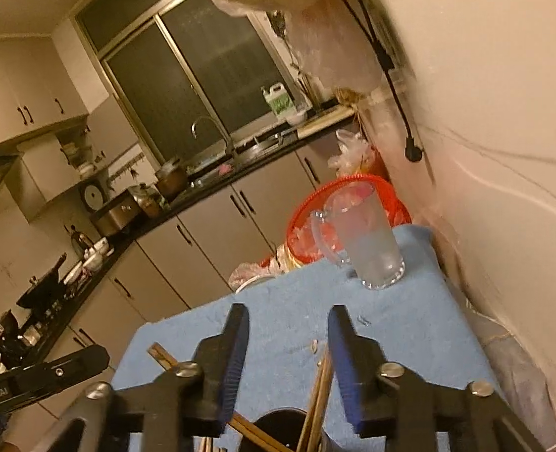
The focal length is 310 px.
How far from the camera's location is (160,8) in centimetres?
161.4

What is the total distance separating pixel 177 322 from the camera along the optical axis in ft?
2.18

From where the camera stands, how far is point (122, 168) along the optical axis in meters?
2.06

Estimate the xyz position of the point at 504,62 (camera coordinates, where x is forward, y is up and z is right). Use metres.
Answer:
(0.181, 0.145, 0.195)

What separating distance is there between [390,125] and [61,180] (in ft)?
6.05

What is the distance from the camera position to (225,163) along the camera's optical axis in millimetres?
1792

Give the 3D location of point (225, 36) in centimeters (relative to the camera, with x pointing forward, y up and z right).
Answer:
(173.8, 127.0, -36.0)

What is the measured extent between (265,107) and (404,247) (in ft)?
5.56

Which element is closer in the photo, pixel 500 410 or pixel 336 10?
pixel 500 410

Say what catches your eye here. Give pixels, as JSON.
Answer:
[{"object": "red basket", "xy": [304, 212]}, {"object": "frosted glass mug", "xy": [373, 240]}]

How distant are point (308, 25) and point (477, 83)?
39.7cm

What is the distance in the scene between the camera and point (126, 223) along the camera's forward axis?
1.63 metres

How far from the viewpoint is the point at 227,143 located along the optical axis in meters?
1.90

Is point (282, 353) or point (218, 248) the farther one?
point (218, 248)

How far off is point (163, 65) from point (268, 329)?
2018mm

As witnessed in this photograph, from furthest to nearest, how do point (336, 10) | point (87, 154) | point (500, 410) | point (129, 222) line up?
point (87, 154)
point (129, 222)
point (336, 10)
point (500, 410)

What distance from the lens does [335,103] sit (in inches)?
67.60

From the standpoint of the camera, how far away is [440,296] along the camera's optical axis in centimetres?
36.8
